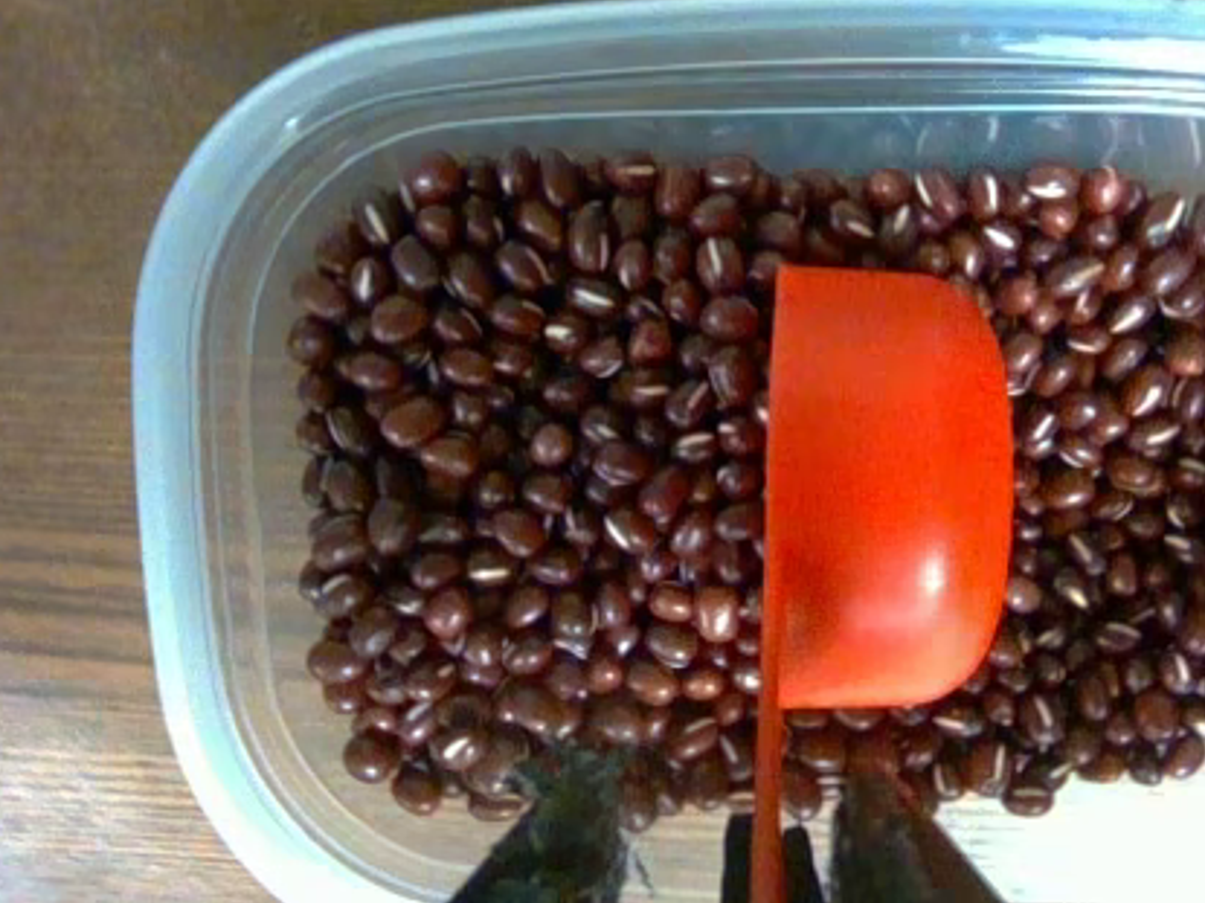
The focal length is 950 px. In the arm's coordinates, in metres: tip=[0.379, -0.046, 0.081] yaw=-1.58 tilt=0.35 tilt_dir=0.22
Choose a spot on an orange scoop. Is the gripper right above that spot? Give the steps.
Orange scoop: at (892, 410)
Where the gripper would land: (759, 688)
Error right in the picture ≈ 0.017 m
Error up in the picture ≈ 0.038 m
Picture right, in the arm's axes = (cos(yaw), sin(yaw)) = (cos(-1.58), sin(-1.58)) = (-0.009, -1.000)
Picture up, in the arm's axes = (-sin(yaw), cos(yaw)) = (1.000, -0.009)
Move = error right * picture right + error up * picture up = 0.017 * (-0.009, -1.000) + 0.038 * (1.000, -0.009) = (0.038, -0.017) m
New position = tip + move = (0.379, -0.046) + (0.038, -0.017) = (0.417, -0.063) m
Distance to move = sqrt(0.038^2 + (-0.017)^2) = 0.042 m
Lined up (within 0.02 m)? 0.042 >= 0.02, so no
